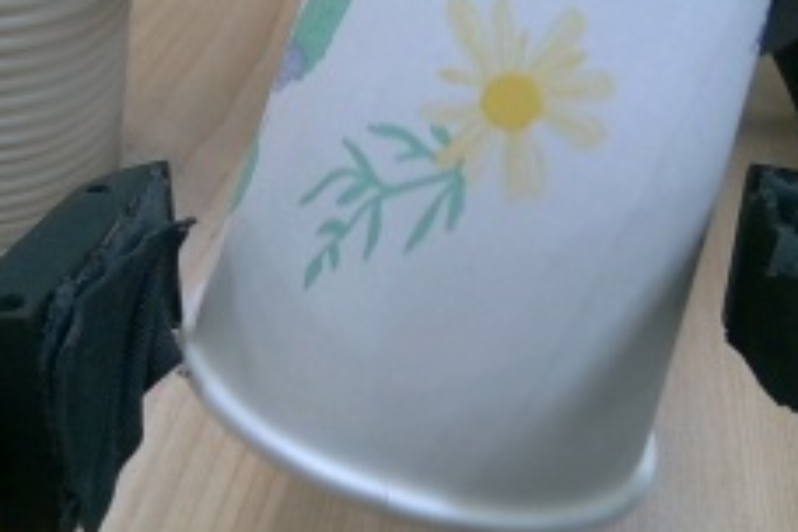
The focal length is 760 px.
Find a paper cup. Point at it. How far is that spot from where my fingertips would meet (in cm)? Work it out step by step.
Where the fingertips would meet: at (446, 242), depth ~ 11.2 cm
Paper cup: at (432, 334), depth ~ 9.0 cm
Ahead = object depth - fingertip depth = 9.0 - 11.2 = -2.2 cm
Right of the fingertips ~ -0.4 cm
Down from the fingertips ~ 0.9 cm
Distance = sqrt(ahead**2 + right**2 + down**2) = sqrt((-2.2)**2 + (-0.4)**2 + 0.9**2) = 2.4 cm
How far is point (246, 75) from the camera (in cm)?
27.2
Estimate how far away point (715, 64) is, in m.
0.091
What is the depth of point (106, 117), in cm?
19.2
